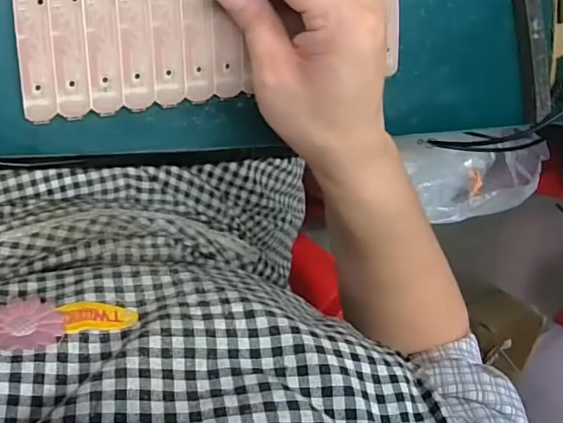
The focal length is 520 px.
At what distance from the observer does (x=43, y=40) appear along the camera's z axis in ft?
0.70

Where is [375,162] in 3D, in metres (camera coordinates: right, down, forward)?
(0.049, -0.023, 0.263)

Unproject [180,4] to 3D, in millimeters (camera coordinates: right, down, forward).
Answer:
(-49, -106, 245)

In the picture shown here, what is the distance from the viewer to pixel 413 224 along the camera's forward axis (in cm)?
30.0

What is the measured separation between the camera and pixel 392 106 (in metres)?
0.35

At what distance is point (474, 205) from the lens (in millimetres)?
688

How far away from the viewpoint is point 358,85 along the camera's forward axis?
22.5 centimetres

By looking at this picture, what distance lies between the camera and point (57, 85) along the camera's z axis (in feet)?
0.75

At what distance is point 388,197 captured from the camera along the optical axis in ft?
0.91

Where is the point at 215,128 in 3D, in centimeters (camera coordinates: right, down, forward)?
(-3.8, -4.7, 28.8)

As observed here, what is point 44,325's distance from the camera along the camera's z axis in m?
0.21

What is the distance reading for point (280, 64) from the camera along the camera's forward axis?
0.758 ft
